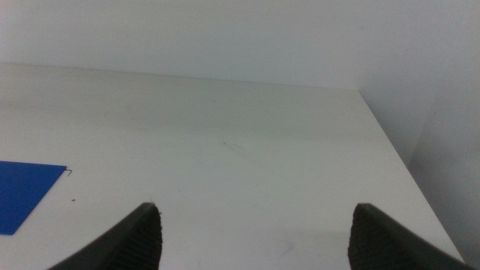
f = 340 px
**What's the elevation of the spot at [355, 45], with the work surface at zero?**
around 86 mm

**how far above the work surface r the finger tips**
around 152 mm

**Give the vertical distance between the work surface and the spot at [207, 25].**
around 105 mm

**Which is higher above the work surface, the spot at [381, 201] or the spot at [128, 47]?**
the spot at [128, 47]

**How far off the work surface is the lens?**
around 239 mm

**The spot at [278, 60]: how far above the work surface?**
around 50 mm

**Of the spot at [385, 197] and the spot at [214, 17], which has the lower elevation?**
the spot at [385, 197]

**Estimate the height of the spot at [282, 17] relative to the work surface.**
around 126 mm

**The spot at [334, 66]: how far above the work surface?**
around 46 mm

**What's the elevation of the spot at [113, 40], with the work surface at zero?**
around 69 mm

